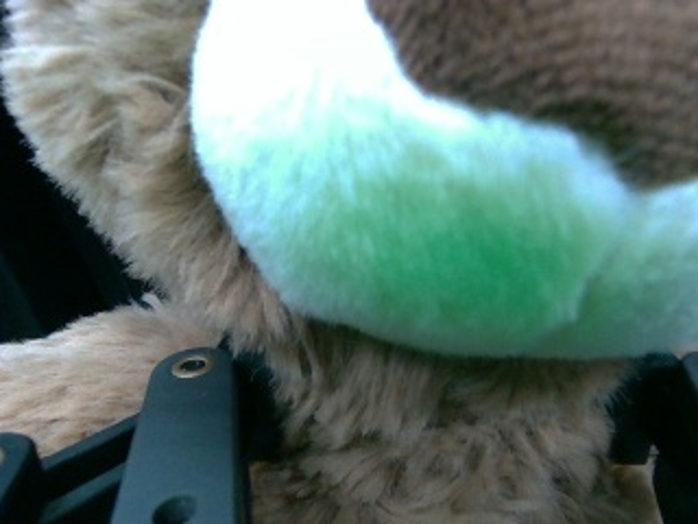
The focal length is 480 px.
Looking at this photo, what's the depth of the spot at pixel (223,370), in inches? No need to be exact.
Its depth is about 3 in.
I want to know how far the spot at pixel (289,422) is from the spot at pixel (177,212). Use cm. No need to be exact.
My estimate is 4 cm.
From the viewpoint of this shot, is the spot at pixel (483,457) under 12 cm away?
yep
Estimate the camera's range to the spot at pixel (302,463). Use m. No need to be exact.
Maybe 0.08 m.
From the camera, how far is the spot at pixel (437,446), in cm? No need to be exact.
Close to 7 cm.
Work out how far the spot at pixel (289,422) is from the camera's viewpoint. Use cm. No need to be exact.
Approximately 8 cm.
